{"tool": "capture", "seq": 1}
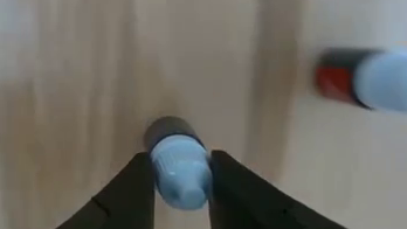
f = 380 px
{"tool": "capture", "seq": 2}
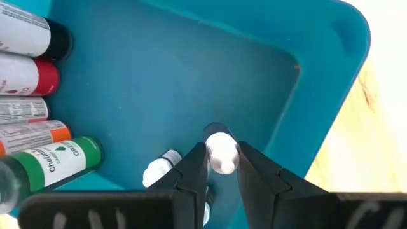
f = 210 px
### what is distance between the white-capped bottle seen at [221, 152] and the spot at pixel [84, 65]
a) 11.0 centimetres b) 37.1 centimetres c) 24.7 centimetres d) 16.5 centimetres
d

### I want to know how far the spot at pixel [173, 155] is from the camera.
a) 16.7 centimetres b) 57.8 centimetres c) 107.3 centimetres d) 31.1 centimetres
a

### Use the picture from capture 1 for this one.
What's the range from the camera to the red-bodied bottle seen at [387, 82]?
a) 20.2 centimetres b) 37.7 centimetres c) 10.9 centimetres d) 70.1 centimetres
c

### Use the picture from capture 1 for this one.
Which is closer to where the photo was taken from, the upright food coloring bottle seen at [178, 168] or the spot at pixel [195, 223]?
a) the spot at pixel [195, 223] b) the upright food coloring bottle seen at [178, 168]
b

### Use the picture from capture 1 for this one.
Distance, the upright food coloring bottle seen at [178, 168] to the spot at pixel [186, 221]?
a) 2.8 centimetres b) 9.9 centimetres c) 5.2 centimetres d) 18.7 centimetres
c

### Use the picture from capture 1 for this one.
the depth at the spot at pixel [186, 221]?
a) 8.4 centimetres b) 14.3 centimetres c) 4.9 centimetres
b

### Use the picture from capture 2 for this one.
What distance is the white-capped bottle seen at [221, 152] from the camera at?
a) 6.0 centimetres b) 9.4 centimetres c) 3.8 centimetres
b

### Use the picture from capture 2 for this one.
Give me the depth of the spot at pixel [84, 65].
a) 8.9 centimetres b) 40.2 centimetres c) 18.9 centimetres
c

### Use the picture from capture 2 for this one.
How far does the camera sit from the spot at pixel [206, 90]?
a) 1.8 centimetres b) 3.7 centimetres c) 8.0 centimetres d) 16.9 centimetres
d

